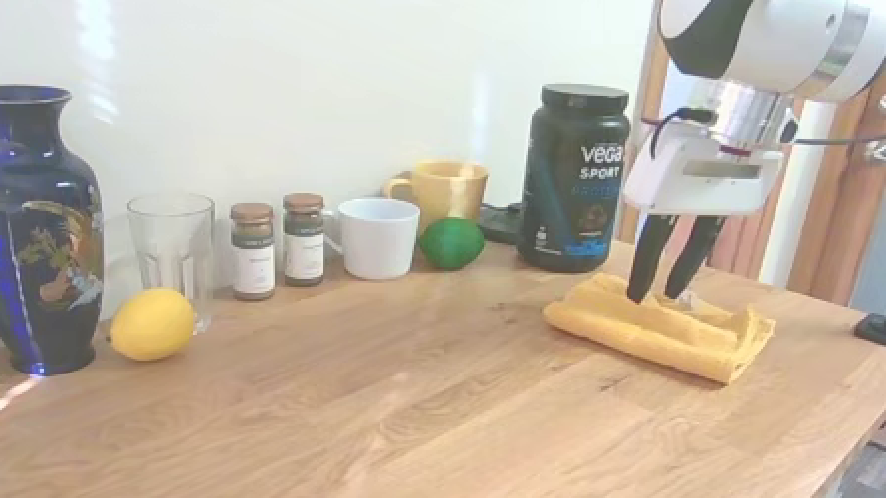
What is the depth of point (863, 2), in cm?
57.3
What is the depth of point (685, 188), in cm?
71.8
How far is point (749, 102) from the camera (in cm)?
68.7
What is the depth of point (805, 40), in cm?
57.7
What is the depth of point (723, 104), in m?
0.70
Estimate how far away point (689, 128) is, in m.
0.70
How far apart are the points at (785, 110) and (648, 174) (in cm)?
13.8
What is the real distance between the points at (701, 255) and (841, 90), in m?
0.23
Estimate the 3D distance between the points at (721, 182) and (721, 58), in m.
0.18
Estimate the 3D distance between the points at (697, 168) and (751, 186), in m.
0.10
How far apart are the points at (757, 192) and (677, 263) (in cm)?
10.4
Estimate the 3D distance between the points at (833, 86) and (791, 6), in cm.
7.9
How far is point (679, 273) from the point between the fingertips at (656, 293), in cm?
3.5
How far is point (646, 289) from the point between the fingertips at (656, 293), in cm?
3.7
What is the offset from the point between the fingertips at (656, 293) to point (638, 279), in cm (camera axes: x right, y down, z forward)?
-2.7, -1.3, -2.5
